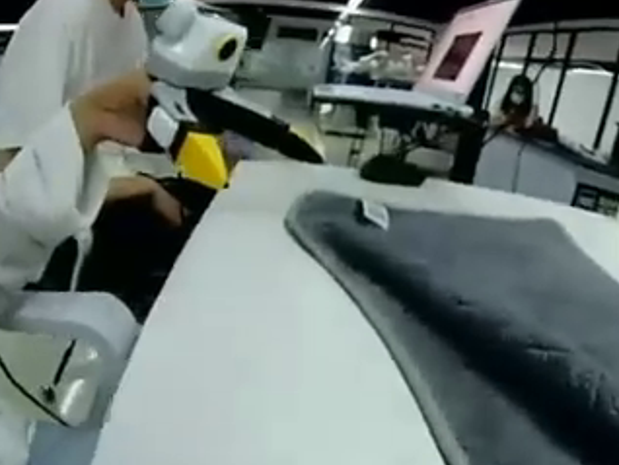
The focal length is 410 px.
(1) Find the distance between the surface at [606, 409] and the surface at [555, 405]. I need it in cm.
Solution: Around 3 cm.
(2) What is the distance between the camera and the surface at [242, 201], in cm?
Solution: 47 cm from the camera.
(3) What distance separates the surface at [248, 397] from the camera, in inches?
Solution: 7 in from the camera.
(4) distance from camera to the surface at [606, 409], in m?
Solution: The camera is 0.17 m from the surface at [606, 409].
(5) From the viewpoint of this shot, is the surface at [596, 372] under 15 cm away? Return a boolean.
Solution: False
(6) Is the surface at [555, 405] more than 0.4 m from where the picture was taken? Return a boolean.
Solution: False
